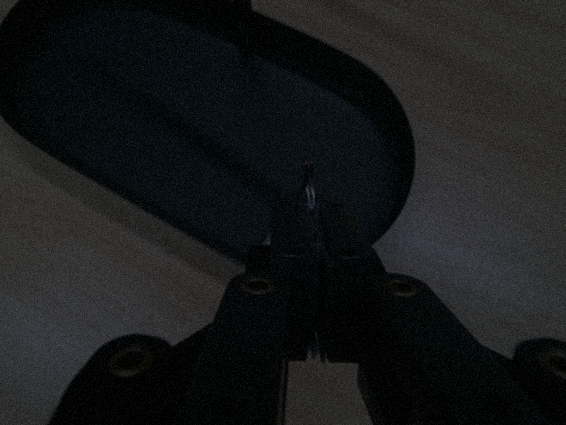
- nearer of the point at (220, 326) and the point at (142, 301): the point at (220, 326)
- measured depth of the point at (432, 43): 296 mm
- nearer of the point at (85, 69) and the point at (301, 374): the point at (301, 374)
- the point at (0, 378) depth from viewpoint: 224 mm
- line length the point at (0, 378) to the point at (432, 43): 371 mm
